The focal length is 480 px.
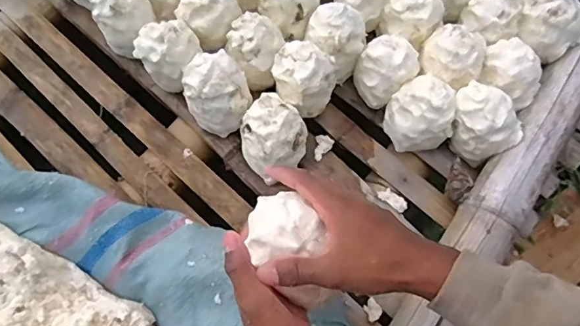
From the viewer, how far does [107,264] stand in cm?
59.2

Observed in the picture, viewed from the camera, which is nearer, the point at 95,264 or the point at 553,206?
the point at 95,264

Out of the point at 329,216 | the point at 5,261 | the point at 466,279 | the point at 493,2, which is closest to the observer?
the point at 466,279

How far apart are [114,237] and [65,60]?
30.1cm

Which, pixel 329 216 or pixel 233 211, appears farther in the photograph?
pixel 233 211

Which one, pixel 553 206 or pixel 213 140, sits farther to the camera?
pixel 553 206

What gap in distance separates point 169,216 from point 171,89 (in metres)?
0.18

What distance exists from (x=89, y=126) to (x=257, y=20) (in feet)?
0.94

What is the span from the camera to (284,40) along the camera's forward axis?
0.68 meters

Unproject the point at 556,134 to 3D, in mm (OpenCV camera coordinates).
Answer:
(340, -38, 639)

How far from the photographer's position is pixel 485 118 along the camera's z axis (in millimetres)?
616

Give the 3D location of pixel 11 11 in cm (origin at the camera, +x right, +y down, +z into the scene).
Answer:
(-44.3, -24.0, 73.0)

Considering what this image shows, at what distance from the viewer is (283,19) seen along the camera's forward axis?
0.68 metres

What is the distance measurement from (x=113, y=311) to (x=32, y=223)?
14.7 centimetres

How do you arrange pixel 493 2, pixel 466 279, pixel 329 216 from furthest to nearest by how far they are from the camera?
1. pixel 493 2
2. pixel 329 216
3. pixel 466 279

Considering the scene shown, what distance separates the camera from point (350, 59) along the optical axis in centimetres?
67.5

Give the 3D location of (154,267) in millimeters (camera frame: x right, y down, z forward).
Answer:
(-162, 123, 576)

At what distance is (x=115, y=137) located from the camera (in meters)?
0.69

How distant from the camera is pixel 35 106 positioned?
2.252ft

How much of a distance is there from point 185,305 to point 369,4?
0.48 metres

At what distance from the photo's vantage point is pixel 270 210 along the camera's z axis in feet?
1.43

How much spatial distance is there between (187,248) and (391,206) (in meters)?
0.29

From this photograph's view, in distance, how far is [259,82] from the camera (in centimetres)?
67.4
